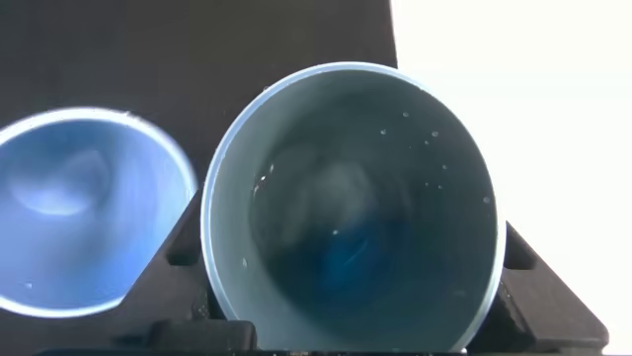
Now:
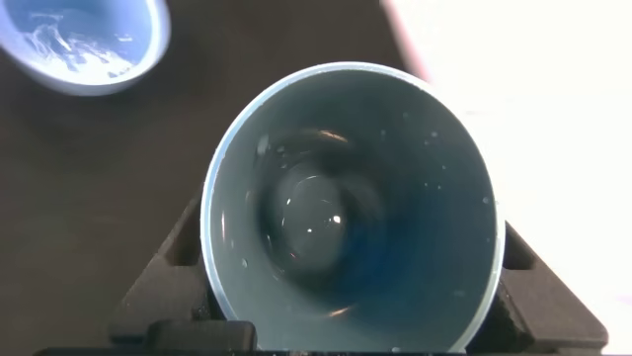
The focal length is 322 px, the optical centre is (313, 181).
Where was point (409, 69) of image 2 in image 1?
hidden
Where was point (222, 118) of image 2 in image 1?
hidden
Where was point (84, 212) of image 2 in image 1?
out of view
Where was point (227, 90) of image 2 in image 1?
hidden
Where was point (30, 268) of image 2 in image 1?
out of view
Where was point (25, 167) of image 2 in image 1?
out of view
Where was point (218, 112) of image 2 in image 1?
hidden
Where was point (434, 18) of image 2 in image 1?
hidden
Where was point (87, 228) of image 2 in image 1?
out of view
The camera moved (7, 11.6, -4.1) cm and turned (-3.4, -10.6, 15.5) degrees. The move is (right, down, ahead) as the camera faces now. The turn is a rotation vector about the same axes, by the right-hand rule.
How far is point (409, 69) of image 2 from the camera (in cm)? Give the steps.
Same point in image 1: hidden, so can't triangulate
Estimated depth ~ 47.9 cm
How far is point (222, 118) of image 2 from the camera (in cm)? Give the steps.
Same point in image 1: hidden, so can't triangulate
Estimated depth ~ 31.8 cm
